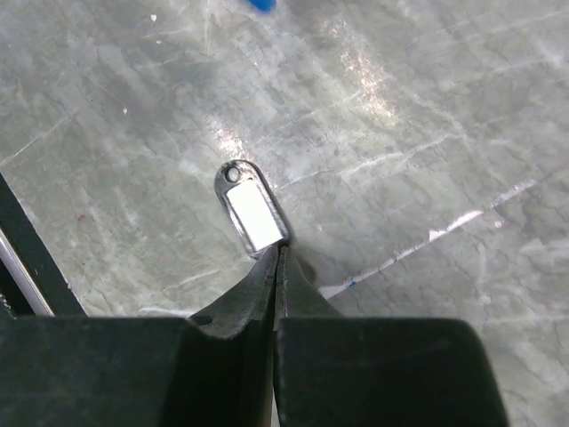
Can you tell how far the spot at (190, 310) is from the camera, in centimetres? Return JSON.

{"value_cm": 17.1}

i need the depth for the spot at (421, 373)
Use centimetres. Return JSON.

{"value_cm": 3.1}

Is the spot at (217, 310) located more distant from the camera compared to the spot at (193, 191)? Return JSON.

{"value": false}

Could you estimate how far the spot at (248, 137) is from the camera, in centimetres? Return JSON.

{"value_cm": 15.6}

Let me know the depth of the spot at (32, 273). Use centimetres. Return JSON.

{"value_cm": 18.9}

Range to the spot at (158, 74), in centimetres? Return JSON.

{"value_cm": 16.1}

